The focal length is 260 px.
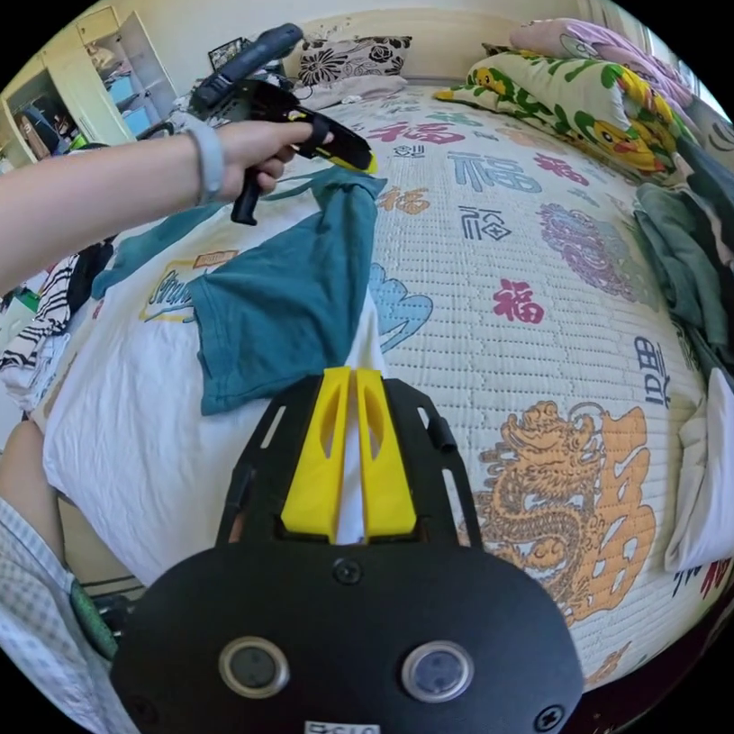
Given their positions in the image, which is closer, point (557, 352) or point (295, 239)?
point (557, 352)

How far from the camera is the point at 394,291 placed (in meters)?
0.225

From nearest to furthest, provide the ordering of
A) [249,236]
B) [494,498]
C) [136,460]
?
[494,498] < [136,460] < [249,236]

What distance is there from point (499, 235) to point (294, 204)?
0.272 metres

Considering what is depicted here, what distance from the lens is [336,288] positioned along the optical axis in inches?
8.63

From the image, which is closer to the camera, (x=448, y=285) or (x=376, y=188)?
(x=448, y=285)

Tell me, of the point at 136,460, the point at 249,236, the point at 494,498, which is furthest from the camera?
the point at 249,236

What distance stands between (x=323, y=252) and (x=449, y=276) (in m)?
0.125

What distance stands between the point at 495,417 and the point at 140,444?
0.329 metres

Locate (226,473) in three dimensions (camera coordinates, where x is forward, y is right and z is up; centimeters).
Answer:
(17.2, -11.0, -8.3)

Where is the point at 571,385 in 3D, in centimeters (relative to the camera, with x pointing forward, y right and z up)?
(16.7, 16.4, -1.3)

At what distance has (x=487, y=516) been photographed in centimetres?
13.9

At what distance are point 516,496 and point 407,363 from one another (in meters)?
0.124

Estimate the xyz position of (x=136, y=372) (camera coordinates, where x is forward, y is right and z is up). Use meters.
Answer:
(0.232, -0.277, -0.003)

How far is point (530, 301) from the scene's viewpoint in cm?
20.4

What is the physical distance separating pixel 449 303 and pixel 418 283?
3.6 cm

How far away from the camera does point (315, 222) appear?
0.267 metres

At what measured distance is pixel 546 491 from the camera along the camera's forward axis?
139mm

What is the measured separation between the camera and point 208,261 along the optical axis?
0.295 m

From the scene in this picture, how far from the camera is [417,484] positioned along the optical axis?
6.8 centimetres

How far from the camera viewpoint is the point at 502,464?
152 millimetres

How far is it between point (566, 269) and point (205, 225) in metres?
0.529

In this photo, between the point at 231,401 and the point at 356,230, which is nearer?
the point at 231,401
